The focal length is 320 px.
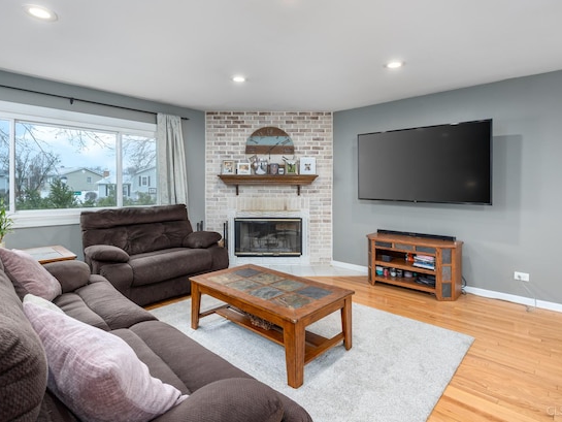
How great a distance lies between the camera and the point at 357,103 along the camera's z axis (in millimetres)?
4466

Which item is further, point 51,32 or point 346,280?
point 346,280

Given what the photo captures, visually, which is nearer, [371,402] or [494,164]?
[371,402]

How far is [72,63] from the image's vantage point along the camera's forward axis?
2.99m

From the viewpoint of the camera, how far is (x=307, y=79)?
347 centimetres

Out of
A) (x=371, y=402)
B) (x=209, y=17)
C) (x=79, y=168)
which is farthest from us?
(x=79, y=168)

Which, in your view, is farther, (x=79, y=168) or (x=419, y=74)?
(x=79, y=168)

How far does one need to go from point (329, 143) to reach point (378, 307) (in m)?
2.65

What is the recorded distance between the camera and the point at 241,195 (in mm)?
5055

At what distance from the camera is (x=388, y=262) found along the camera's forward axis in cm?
400

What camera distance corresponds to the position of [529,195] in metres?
3.36

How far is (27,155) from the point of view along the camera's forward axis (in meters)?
3.49

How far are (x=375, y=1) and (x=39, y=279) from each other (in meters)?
2.74

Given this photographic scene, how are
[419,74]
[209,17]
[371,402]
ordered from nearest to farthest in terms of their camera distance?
[371,402], [209,17], [419,74]

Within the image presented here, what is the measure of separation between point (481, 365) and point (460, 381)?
30cm

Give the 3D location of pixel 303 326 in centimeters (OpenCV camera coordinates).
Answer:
(14, 71, 197)

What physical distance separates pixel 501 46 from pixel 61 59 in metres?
3.82

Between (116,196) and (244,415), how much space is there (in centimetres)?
401

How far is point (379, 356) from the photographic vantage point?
235cm

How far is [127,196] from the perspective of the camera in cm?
436

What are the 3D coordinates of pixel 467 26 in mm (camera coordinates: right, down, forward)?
(1348, -1335, 2337)

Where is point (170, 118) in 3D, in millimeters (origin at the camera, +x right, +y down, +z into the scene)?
(-1565, -1314, 4525)

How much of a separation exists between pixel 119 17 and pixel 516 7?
264cm
